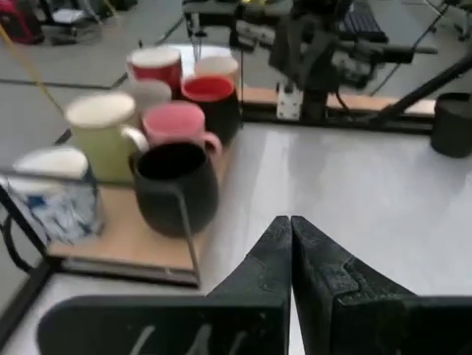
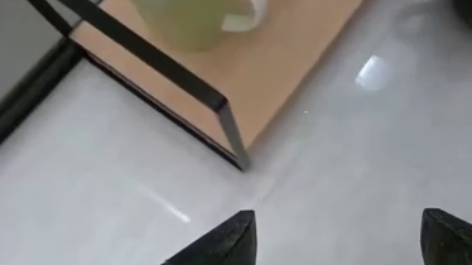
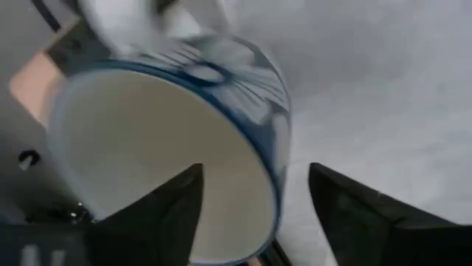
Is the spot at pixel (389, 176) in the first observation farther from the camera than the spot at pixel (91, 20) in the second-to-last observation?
Yep.

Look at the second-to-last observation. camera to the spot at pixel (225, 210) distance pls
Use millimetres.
Approx. 391 mm.

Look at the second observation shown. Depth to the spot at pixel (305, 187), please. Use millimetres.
Approx. 390 mm.

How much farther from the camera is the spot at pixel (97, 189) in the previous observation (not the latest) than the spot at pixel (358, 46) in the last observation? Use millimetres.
275 mm.

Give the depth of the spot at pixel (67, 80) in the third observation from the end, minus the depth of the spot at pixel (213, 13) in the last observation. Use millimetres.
2694 mm.

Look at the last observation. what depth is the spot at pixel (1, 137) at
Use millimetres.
Approx. 1786 mm.

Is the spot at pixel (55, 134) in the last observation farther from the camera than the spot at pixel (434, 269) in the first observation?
Nope.

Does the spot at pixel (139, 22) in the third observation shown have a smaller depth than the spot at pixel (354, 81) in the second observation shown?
Yep.

